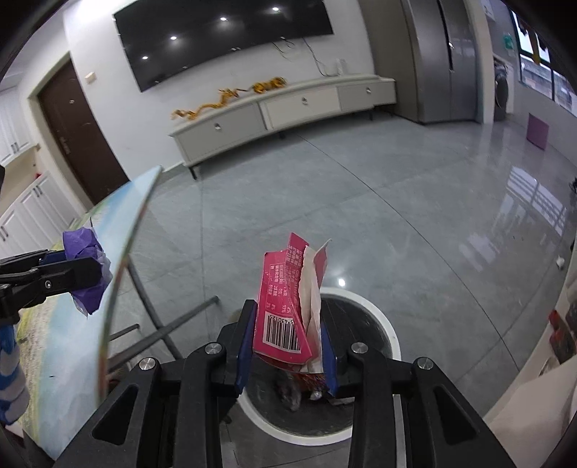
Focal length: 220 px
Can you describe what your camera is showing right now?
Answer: My gripper is holding a crumpled red wrapper over a round bin on a grey tiled floor, with a low white cabinet and a wall-mounted screen in the background and another gripper holding something purple at the left.
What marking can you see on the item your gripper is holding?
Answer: A black-and-white barcode
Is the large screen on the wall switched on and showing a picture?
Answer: No, the screen on the wall is dark.
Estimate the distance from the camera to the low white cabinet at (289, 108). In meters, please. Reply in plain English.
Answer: From the look of it, the low white cabinet at (289, 108) is 1.35 meters from the camera.
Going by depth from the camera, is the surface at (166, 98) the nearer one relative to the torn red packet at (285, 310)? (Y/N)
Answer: N.
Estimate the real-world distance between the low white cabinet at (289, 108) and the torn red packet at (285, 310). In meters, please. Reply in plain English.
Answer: The estimated distance from the torn red packet at (285, 310) to the low white cabinet at (289, 108) is 1.63 meters.
